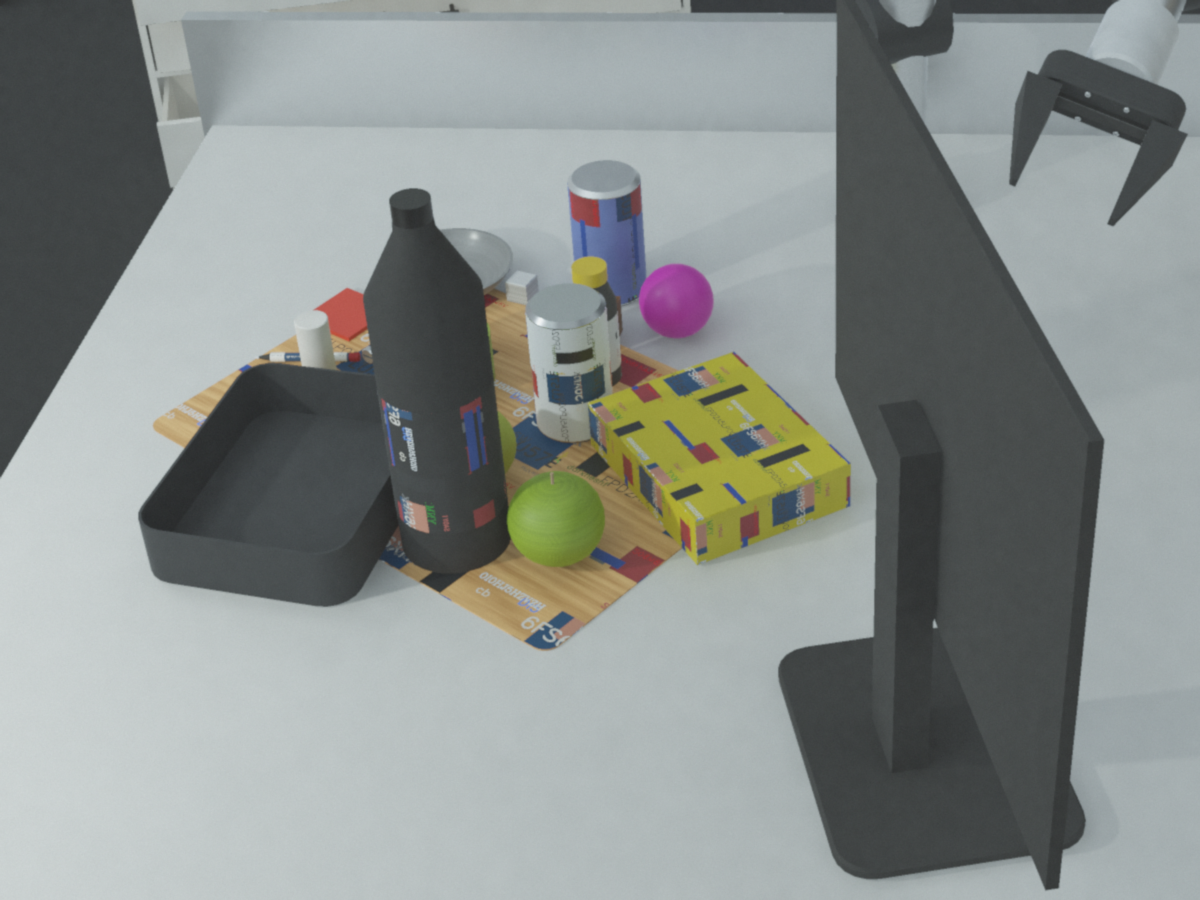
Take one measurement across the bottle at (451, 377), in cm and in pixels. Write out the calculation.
Physical size ≈ 8.6 cm
Endpoints: (377, 388), (492, 372)
Size in pixels = sqrt((492 - 377)^2 + (388 - 372)^2) = 116 px
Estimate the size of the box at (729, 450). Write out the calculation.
Physical size ≈ 15.1 cm
Endpoints: (630, 489), (805, 421)
Size in pixels = sqrt((805 - 630)^2 + (489 - 421)^2) = 188 px
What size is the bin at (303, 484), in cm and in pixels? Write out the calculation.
Physical size ≈ 18.9 cm
Endpoints: (169, 468), (393, 496)
Size in pixels = sqrt((393 - 169)^2 + (496 - 468)^2) = 226 px
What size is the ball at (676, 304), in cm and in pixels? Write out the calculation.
Physical size ≈ 6.5 cm
Endpoints: (676, 263), (676, 337)
Size in pixels = 337 - 263 = 74 px
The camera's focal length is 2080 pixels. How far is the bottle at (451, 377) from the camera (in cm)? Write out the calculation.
Depth = focal length * physical size / size in pixels = 2080 * 8.6 / 116 = 154.2 cm
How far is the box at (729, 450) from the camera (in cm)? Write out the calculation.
Depth = focal length * physical size / size in pixels = 2080 * 15.1 / 188 = 167.1 cm
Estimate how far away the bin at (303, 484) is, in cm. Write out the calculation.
Depth = focal length * physical size / size in pixels = 2080 * 18.9 / 226 = 173.9 cm
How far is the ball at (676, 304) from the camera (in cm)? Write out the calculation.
Depth = focal length * physical size / size in pixels = 2080 * 6.5 / 74 = 182.7 cm
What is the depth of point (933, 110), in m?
2.115
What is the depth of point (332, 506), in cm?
169.5
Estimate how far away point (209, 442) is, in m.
1.726
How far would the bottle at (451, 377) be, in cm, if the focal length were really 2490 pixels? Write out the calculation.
Depth = focal length * physical size / size in pixels = 2490 * 8.6 / 116 = 184.6 cm
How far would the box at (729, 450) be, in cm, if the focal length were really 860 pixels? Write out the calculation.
Depth = focal length * physical size / size in pixels = 860 * 15.1 / 188 = 69.1 cm
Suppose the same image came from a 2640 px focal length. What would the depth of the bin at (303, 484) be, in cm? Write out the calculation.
Depth = focal length * physical size / size in pixels = 2640 * 18.9 / 226 = 220.8 cm
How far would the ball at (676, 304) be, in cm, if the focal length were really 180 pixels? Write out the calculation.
Depth = focal length * physical size / size in pixels = 180 * 6.5 / 74 = 15.8 cm
